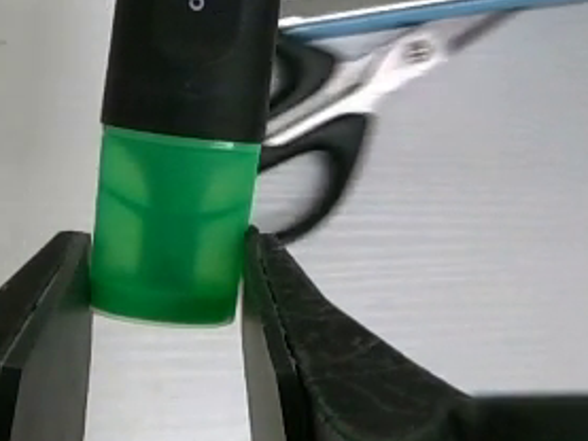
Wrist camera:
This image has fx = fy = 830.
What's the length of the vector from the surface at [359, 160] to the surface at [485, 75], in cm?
It's about 5.5 cm.
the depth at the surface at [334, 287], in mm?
Roughly 268 mm.
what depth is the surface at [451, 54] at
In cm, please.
Its depth is about 27.4 cm.
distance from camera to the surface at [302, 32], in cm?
Approximately 25.1 cm.
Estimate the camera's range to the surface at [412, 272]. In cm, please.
Around 27.7 cm.
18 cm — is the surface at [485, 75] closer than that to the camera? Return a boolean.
False
